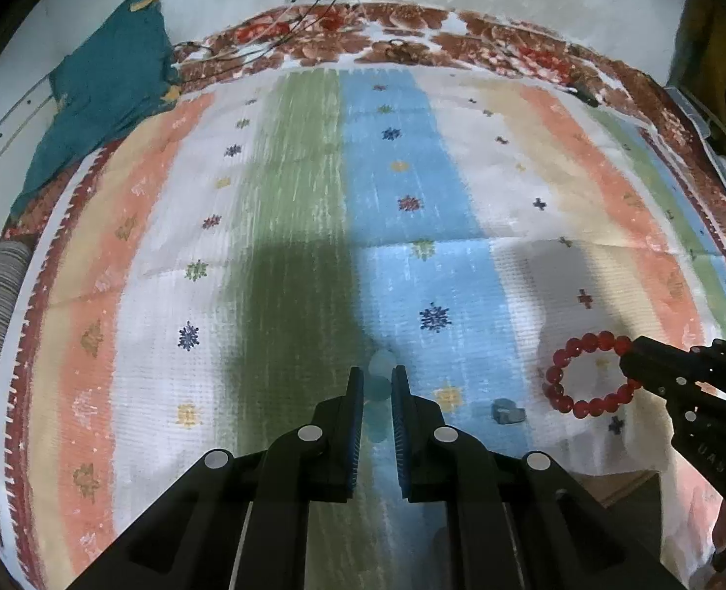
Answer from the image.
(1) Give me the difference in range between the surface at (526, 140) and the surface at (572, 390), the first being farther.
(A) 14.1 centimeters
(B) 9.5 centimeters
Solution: A
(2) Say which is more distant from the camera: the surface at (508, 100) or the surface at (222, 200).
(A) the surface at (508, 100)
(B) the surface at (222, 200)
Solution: A
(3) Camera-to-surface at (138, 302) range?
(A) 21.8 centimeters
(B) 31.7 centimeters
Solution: A
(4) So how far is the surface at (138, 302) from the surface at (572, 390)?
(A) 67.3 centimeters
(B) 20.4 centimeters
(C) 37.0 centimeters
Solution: C
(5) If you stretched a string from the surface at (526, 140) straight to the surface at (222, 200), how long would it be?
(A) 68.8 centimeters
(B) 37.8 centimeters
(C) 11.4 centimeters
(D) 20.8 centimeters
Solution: B
